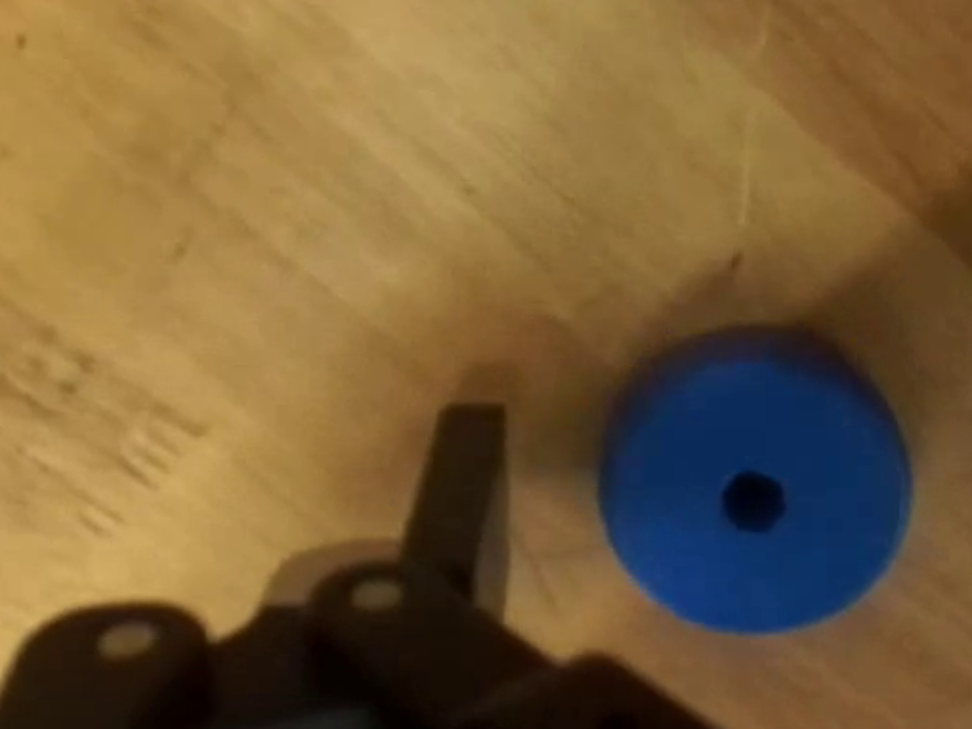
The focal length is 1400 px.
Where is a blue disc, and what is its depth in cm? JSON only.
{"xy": [753, 479], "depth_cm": 16.7}
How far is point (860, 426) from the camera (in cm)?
16.2
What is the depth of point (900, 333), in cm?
17.1
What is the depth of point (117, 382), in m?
0.177
